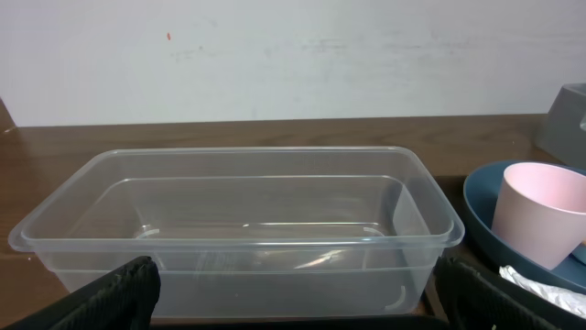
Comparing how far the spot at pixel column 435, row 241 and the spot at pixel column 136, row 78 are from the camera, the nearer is the spot at pixel column 435, row 241.
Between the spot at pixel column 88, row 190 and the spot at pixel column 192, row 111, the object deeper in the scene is the spot at pixel column 192, row 111.
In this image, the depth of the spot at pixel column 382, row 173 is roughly 31.4 centimeters.
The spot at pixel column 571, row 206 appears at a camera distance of 26.1 centimeters.
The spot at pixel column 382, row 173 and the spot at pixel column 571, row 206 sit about 16.5 centimeters from each other.
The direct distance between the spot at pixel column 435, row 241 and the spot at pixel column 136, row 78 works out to 58.4 centimeters.
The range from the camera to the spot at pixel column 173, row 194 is 32.9 centimeters.
